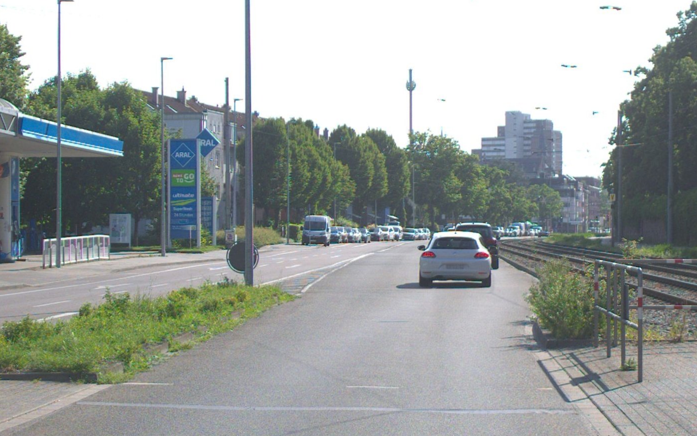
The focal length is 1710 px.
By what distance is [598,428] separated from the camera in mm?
12799

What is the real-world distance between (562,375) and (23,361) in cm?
532

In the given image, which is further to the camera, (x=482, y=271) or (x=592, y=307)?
(x=482, y=271)

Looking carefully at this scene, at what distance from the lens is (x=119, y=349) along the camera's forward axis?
57.0 ft

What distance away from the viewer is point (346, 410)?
13.8 m

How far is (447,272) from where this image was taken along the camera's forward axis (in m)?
41.8

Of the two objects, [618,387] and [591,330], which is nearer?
[618,387]

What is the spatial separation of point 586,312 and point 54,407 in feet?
29.7

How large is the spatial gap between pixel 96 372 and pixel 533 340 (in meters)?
7.55

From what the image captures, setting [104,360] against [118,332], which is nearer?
[104,360]

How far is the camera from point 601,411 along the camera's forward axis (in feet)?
45.8

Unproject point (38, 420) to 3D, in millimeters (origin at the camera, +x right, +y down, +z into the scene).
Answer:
(-2340, 1516, 12903)

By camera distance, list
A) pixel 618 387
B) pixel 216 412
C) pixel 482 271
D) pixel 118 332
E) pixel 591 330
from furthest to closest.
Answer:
pixel 482 271
pixel 591 330
pixel 118 332
pixel 618 387
pixel 216 412

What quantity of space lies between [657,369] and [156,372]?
494 centimetres

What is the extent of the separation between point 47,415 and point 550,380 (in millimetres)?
5543

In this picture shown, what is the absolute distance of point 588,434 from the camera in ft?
40.6

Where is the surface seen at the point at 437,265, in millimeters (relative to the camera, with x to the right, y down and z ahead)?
(2184, 1154, 41801)

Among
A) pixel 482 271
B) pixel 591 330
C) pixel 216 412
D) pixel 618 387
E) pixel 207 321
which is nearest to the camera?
pixel 216 412

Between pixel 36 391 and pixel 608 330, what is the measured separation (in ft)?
28.1

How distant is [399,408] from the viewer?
46.2 ft

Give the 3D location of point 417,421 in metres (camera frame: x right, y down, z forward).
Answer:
(0.53, 1.55, 13.08)

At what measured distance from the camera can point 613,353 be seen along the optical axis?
19.5 metres

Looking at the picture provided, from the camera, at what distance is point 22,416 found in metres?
13.0
